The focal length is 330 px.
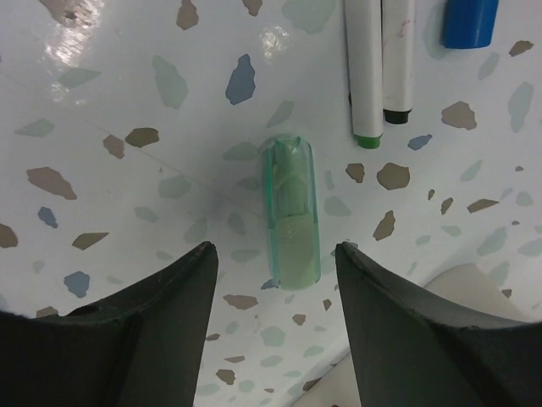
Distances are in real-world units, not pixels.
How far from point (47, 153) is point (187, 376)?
108mm

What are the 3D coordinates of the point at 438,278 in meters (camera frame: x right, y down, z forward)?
(0.103, 0.045, 0.212)

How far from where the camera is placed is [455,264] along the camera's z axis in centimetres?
20.9

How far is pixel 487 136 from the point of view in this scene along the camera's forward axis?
6.48 inches

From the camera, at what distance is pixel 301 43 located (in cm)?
13.1

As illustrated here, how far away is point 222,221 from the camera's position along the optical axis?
0.168m

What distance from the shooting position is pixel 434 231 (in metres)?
0.192

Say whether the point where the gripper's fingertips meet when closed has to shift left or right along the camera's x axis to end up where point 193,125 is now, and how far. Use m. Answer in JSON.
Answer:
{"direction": "left", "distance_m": 0.034}

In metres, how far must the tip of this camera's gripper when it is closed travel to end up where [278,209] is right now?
0.019

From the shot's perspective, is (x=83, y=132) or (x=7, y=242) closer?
(x=83, y=132)

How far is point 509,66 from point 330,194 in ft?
0.322

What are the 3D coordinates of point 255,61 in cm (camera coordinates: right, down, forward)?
(-0.9, -5.9, 13.2)

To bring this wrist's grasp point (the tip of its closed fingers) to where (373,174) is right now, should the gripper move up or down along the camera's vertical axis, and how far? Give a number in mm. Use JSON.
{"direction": "up", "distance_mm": 35}

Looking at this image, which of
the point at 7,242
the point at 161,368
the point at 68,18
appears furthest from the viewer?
the point at 7,242

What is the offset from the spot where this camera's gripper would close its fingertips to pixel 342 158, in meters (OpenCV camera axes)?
(0.032, -0.042, 0.011)

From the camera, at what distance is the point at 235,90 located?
0.137m

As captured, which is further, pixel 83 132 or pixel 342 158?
pixel 342 158

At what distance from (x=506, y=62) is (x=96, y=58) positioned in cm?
17.2

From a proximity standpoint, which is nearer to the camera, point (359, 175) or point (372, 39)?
point (372, 39)

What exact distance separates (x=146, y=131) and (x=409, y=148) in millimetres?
122

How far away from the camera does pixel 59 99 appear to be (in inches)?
5.08

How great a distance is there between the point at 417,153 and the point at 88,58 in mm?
149

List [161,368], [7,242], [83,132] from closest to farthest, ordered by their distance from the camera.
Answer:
[161,368]
[83,132]
[7,242]

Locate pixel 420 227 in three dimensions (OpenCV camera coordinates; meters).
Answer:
(0.081, 0.011, 0.189)

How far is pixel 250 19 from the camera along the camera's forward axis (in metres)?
0.124

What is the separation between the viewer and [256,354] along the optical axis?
227 millimetres

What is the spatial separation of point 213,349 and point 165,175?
5.01 inches
